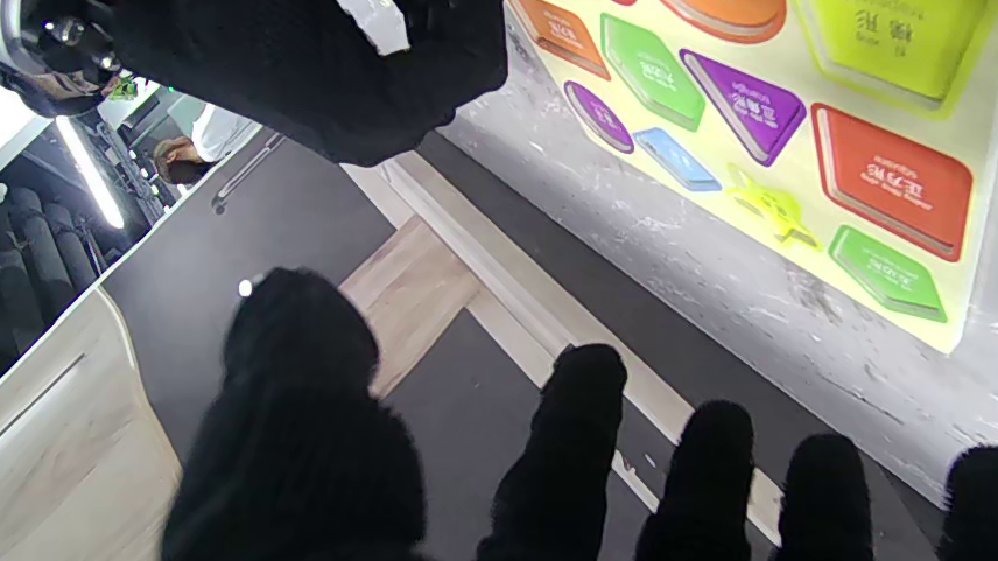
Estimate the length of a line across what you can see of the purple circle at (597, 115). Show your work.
True size ≈ 4.4 cm
Edges: (565, 83), (632, 150)
Apparent size = √((632 - 565)² + (150 - 83)²) = 95 px
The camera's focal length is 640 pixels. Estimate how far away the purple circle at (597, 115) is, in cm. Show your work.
Distance = focal length · true size / apparent size = 640 · 4.4 / 95 = 29.6 cm
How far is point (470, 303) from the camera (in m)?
0.778
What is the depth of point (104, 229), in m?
2.844
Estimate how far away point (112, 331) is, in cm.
95.0
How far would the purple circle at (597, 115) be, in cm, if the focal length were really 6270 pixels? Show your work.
Distance = focal length · true size / apparent size = 6270 · 4.4 / 95 = 290.4 cm
